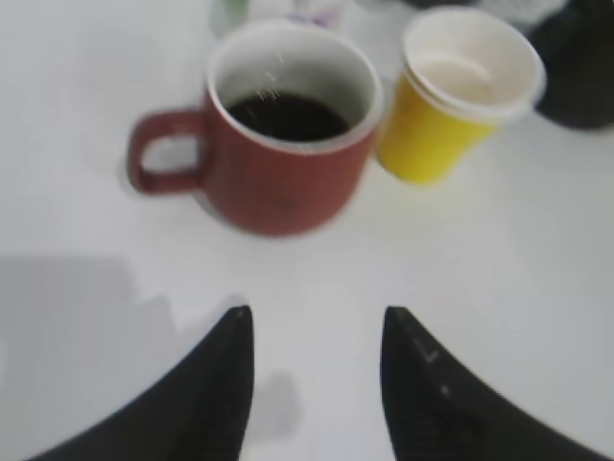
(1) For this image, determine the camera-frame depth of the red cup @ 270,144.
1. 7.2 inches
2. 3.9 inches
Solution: 1
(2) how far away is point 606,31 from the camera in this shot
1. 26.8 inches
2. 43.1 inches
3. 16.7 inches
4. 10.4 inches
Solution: 4
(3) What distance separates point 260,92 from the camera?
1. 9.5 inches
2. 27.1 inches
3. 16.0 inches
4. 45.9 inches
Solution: 1
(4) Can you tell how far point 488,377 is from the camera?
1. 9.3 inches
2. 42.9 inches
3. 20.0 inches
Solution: 1
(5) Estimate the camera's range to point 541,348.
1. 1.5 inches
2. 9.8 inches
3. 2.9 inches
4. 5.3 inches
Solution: 2
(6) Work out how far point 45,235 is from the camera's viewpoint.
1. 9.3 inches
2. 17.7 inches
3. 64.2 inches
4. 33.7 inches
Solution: 1
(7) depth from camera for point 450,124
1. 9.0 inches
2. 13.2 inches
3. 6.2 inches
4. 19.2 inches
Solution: 1
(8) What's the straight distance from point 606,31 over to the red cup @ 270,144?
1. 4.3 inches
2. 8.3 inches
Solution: 2
